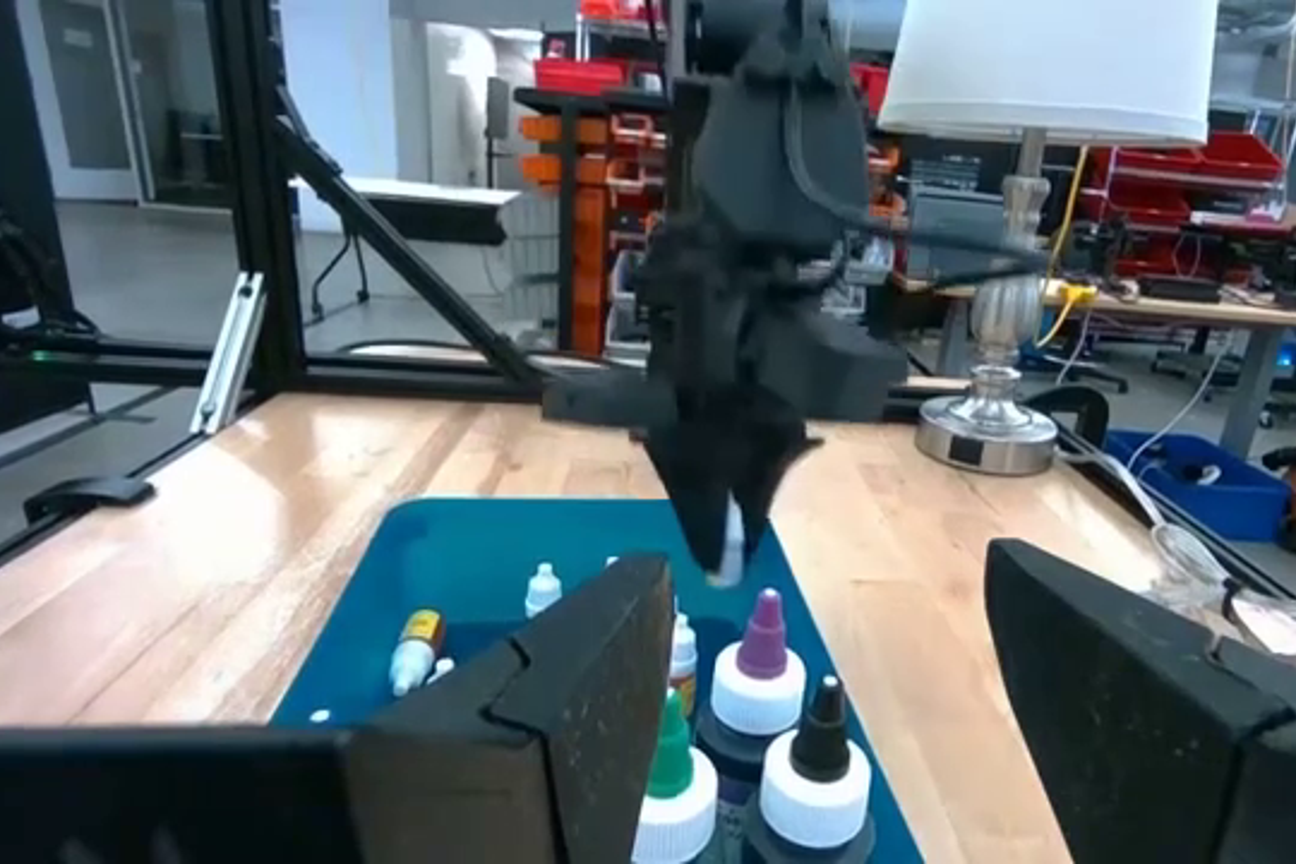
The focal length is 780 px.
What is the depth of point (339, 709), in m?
0.30
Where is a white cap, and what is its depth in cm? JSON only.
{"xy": [814, 812], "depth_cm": 18.9}
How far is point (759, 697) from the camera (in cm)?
22.6
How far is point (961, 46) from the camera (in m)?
0.56
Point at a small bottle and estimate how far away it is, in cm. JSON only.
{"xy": [414, 656], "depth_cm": 34.9}
